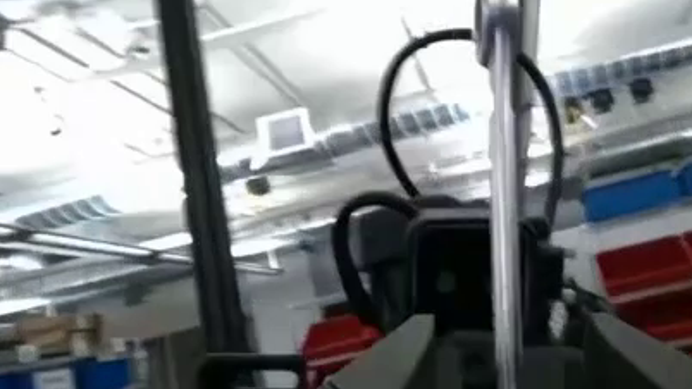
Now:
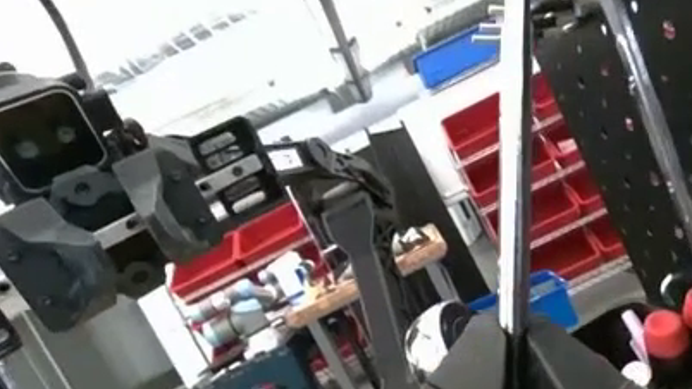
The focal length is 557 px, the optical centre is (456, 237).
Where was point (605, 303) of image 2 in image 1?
out of view
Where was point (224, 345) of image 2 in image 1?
out of view
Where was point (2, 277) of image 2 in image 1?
hidden
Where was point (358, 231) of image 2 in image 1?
hidden
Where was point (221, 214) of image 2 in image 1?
hidden
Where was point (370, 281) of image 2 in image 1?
out of view
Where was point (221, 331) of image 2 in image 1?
out of view
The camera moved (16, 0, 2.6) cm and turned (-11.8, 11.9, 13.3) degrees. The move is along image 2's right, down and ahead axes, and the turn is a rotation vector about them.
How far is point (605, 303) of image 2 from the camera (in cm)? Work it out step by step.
Same point in image 1: out of view, so can't triangulate
Estimated depth ≈ 351.5 cm
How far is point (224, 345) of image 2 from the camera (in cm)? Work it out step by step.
Same point in image 1: out of view, so can't triangulate
Estimated depth ≈ 245.2 cm
